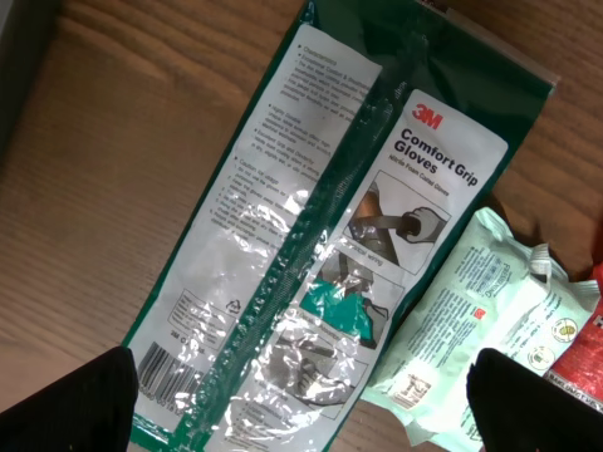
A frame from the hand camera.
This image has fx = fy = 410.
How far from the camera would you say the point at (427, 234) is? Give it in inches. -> Around 8.6 in
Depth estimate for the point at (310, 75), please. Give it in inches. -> Around 8.5 in
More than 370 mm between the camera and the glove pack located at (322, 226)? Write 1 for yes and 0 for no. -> 0
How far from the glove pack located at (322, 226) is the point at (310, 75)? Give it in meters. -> Around 0.080 m
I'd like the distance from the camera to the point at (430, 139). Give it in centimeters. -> Around 21.3 cm
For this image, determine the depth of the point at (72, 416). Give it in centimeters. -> Around 7.0 cm
